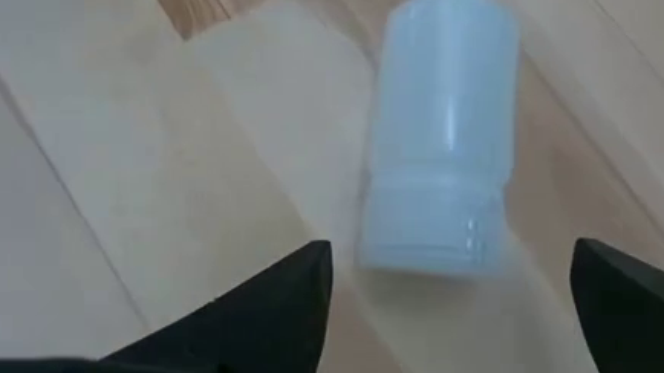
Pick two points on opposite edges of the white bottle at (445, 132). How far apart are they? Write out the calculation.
Actual size: about 3.3 cm
Edge pixels: (372, 126), (512, 139)
Size in the image = sqrt((512 - 372)^2 + (139 - 126)^2) = 141 px
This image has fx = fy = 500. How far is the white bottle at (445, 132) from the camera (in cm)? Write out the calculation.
Depth = focal length * actual size / size in the image = 500 * 3.3 / 141 = 11.7 cm
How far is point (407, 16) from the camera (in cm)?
11.7
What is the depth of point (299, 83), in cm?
13.7
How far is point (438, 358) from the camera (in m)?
0.123
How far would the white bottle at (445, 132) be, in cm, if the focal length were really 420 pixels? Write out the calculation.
Depth = focal length * actual size / size in the image = 420 * 3.3 / 141 = 9.8 cm
